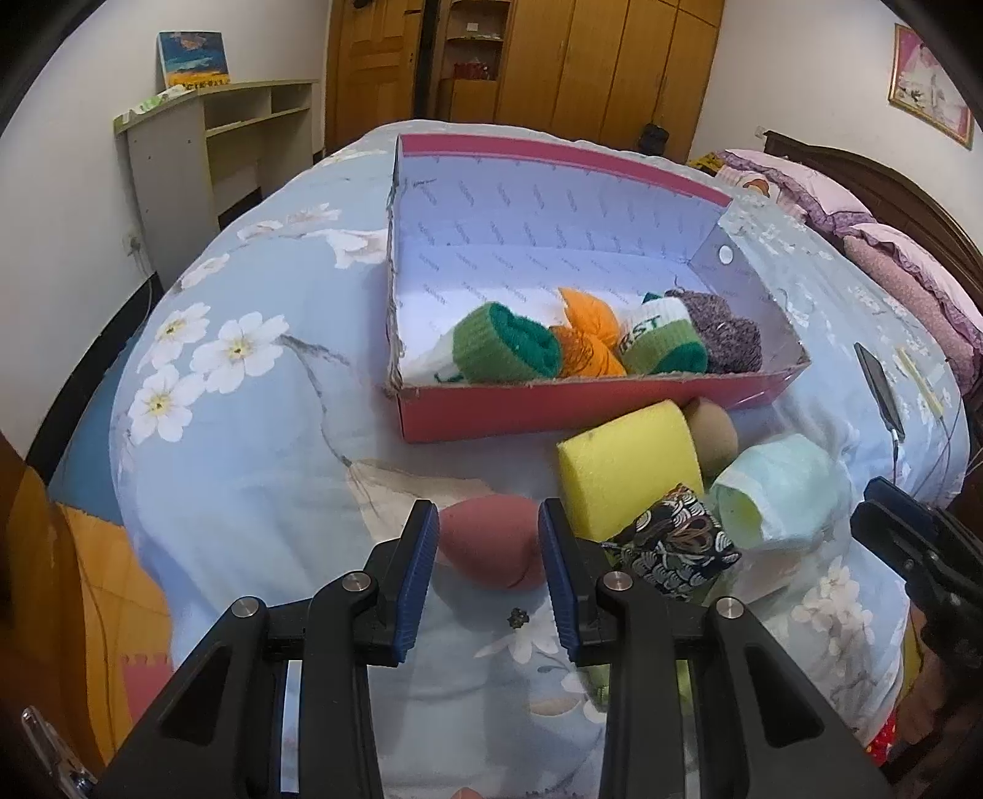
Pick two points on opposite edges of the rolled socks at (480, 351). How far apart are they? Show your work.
Actual span ~ 3.0 cm
Edges: (480, 306), (481, 383)
Apparent span = sqrt((481 - 480)**2 + (383 - 306)**2) = 77 px
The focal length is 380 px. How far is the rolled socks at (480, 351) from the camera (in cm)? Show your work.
Depth = focal length * actual span / apparent span = 380 * 3.0 / 77 = 14.8 cm
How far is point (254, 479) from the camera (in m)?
0.150
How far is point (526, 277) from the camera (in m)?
0.257
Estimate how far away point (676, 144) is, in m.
2.239
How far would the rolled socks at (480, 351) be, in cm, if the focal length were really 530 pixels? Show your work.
Depth = focal length * actual span / apparent span = 530 * 3.0 / 77 = 20.6 cm
